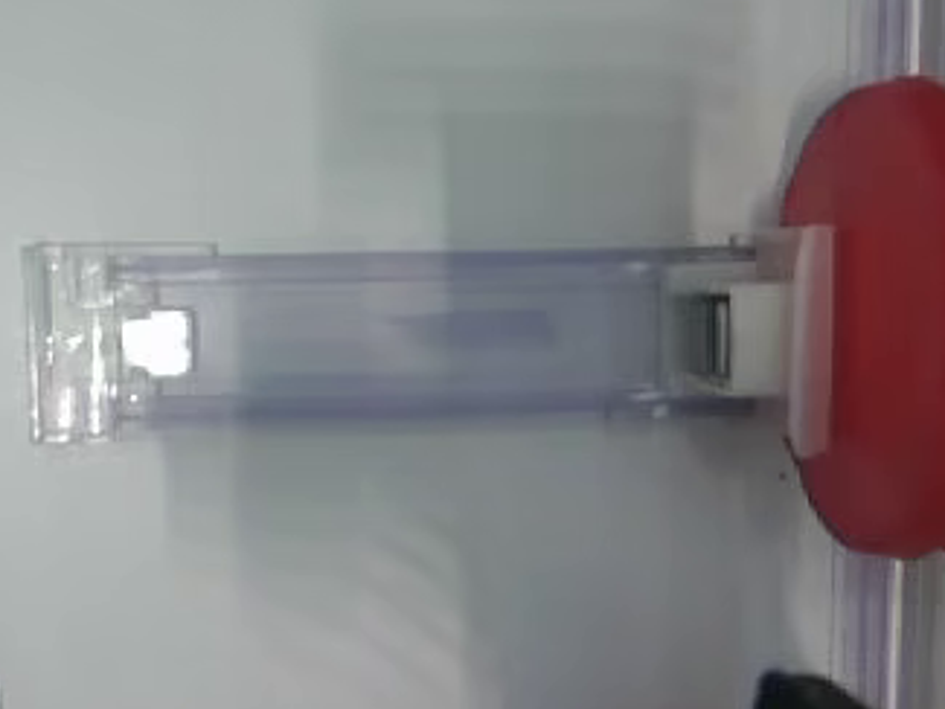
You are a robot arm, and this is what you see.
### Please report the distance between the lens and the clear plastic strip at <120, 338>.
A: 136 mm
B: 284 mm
B

